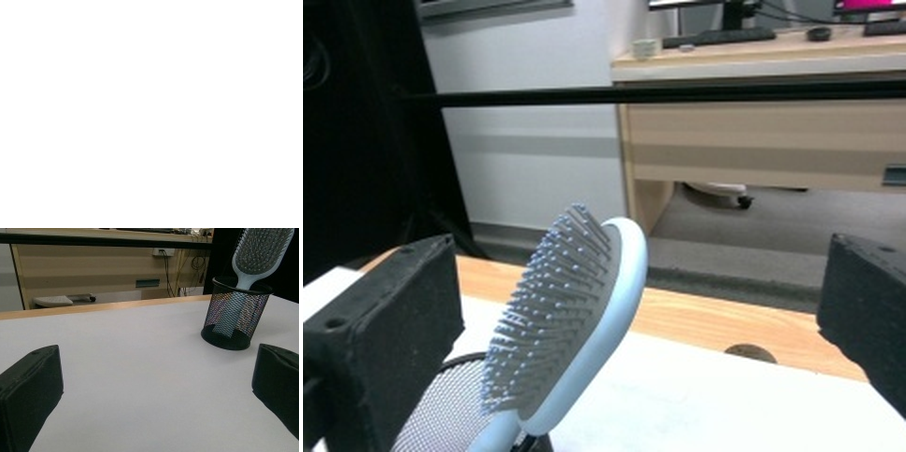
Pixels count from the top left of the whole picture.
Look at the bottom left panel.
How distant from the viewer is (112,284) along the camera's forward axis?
58.97 inches

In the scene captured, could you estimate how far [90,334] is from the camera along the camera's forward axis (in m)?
0.331

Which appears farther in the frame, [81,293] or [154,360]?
[81,293]

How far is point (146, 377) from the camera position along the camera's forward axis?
25.2 cm

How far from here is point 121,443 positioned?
6.79 inches

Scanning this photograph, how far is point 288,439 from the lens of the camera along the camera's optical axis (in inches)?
7.79

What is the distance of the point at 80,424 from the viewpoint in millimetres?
183

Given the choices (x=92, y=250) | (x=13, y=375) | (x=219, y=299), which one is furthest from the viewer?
(x=92, y=250)

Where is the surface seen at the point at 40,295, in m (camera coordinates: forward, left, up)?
(1.292, 0.721, 0.294)

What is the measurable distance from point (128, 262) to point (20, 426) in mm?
1516

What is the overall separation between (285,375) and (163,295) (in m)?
1.720

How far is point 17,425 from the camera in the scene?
0.058 meters

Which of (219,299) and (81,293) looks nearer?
(219,299)

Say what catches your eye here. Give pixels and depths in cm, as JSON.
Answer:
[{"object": "cup", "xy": [233, 314], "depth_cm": 31.1}]

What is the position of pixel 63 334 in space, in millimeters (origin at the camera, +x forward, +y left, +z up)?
(321, 141, 8)

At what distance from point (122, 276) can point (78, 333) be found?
1.258 meters

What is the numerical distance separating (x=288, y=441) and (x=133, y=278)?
1.483 meters

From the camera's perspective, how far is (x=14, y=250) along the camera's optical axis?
1086 mm
